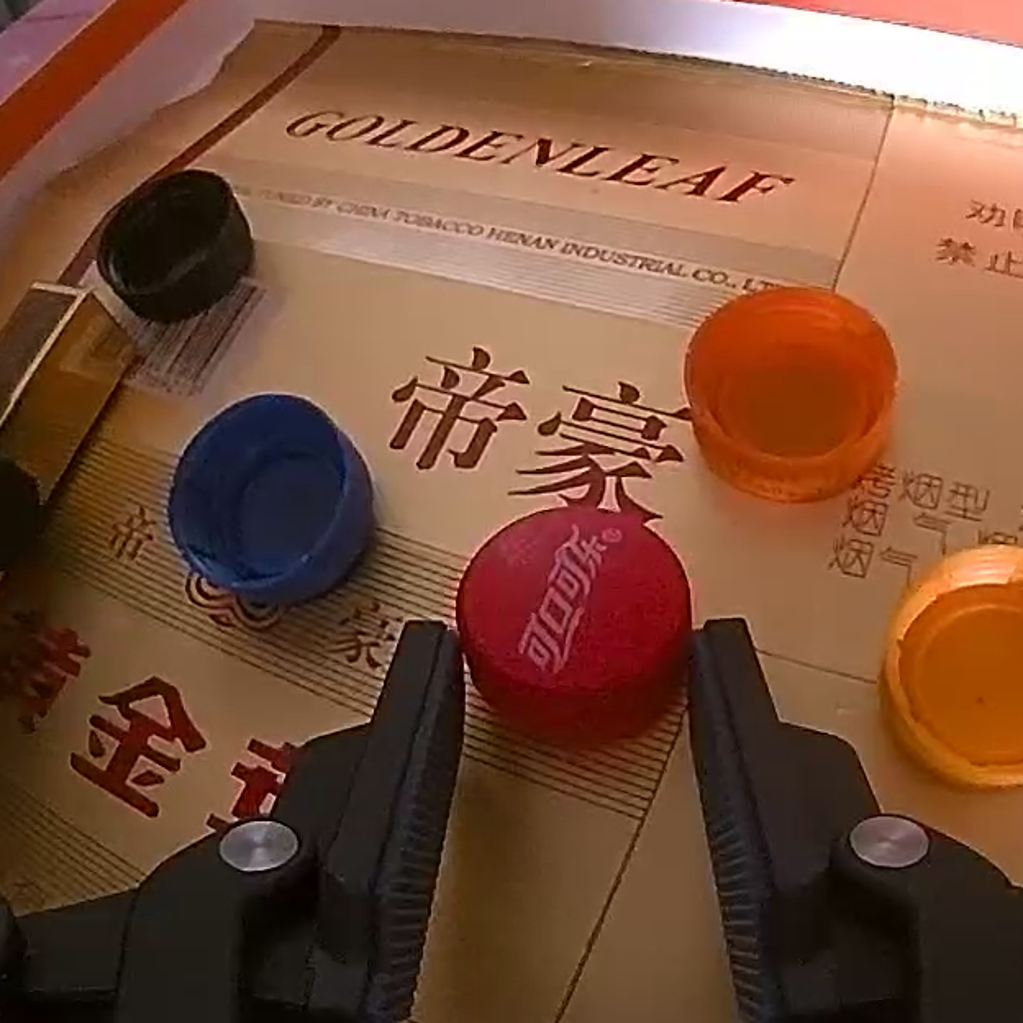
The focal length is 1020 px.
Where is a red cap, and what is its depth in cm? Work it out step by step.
Pixel: (569, 610)
Endpoints: (555, 510), (597, 741)
Span in the image = √((597 - 555)² + (741 - 510)²) = 235 px
Actual span ≈ 3.0 cm
Depth = focal length × actual span / span in the image = 1020 × 3.0 / 235 = 13.0 cm
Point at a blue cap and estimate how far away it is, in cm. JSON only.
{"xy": [269, 507], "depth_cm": 14.8}
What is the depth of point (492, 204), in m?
0.194
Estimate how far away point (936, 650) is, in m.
0.119
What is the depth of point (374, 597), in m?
0.142
